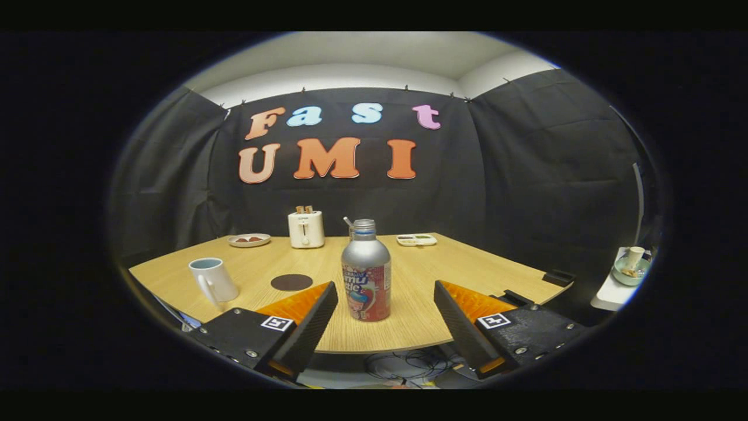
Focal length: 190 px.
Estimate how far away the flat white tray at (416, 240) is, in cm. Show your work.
Actual size ≈ 16.9 cm
Endpoints: (396, 240), (436, 240)
Apparent size = 436 - 396 = 40 px
Distance = focal length * actual size / apparent size = 190 * 16.9 / 40 = 80.3 cm
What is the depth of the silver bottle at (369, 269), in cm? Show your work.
Actual size ≈ 6.4 cm
Endpoints: (342, 269), (390, 269)
Apparent size = 390 - 342 = 48 px
Distance = focal length * actual size / apparent size = 190 * 6.4 / 48 = 25.3 cm
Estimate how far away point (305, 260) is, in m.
0.567
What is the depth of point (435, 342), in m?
0.200
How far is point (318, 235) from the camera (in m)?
0.725
